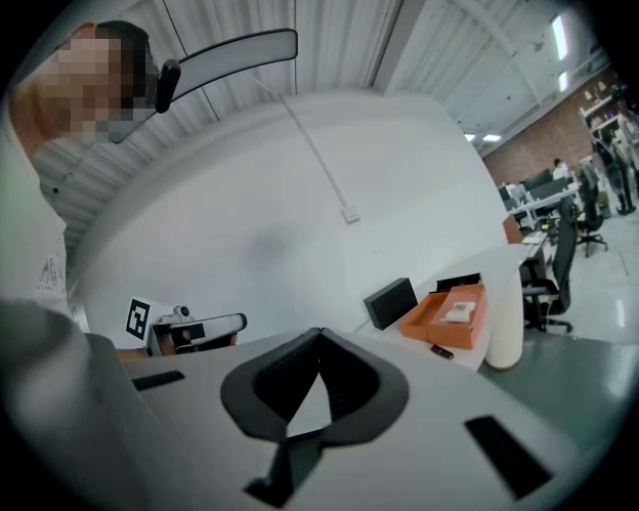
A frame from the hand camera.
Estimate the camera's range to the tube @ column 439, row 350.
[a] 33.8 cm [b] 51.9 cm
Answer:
a
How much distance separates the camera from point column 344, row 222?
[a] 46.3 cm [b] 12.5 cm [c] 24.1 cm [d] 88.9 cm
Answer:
d
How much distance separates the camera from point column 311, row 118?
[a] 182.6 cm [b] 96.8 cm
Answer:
b
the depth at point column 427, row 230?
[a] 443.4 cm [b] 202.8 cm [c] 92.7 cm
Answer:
c
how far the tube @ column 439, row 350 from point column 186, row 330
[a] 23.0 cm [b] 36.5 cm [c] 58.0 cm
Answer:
c
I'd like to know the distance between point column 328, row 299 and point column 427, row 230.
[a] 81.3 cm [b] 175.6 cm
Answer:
a
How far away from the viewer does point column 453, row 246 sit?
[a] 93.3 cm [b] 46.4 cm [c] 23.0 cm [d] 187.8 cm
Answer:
a
